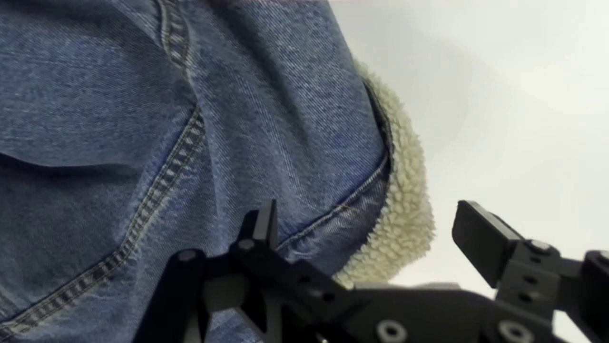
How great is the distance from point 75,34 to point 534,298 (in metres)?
0.22

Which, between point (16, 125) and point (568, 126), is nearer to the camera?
point (16, 125)

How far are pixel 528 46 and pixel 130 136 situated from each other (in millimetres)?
258

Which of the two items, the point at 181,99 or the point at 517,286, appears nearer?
the point at 517,286

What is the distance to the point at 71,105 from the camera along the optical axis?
18.0 cm

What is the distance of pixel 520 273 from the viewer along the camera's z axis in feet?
0.31

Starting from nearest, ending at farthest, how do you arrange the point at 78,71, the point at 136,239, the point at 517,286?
the point at 517,286 < the point at 78,71 < the point at 136,239

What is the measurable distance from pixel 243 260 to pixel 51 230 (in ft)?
0.61

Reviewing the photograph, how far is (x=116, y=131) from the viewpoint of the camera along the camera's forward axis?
0.632 feet

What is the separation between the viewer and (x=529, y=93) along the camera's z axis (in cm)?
22.0

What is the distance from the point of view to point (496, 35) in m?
0.21

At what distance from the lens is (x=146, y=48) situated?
17.6cm

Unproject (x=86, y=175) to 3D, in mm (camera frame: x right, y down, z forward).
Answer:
(-149, 3, 228)

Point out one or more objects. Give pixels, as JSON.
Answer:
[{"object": "fleece edging", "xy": [406, 200]}]

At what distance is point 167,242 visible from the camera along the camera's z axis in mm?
202

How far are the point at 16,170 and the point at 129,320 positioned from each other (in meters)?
0.12

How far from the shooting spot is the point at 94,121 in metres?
0.19

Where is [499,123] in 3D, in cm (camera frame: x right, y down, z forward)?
(14.0, -3.4, 22.8)
